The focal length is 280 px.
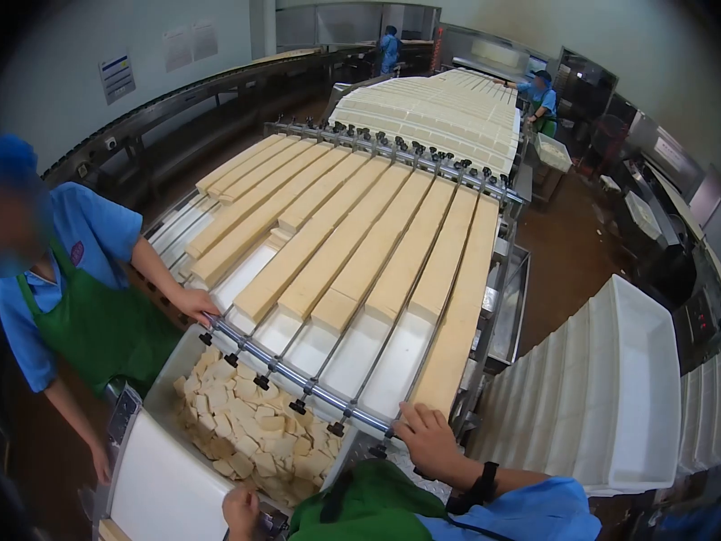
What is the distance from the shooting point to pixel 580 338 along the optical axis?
0.70 metres

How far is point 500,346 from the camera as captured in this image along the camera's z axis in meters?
1.77

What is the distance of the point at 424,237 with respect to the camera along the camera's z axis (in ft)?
2.49

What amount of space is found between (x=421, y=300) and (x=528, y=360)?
825mm

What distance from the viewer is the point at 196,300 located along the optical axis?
594mm

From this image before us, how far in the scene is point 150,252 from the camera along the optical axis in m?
0.60

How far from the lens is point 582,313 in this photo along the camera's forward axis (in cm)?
74.4

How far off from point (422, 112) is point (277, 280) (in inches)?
52.87

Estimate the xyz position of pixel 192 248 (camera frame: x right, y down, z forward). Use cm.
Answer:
(-51.0, -7.0, 73.0)

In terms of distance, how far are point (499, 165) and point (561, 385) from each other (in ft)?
3.68

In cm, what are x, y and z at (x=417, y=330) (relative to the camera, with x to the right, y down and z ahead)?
(13.4, 14.2, 63.6)

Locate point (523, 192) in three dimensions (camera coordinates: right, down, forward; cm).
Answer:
(86.4, -42.8, 125.9)

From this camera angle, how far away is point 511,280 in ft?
7.07

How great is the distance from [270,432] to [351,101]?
179.2cm

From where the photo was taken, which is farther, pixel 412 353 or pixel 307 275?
pixel 307 275

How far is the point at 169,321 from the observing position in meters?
0.72

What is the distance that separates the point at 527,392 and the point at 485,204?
78.2cm

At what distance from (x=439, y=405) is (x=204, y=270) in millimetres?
676

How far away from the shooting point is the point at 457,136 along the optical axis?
1.35 m
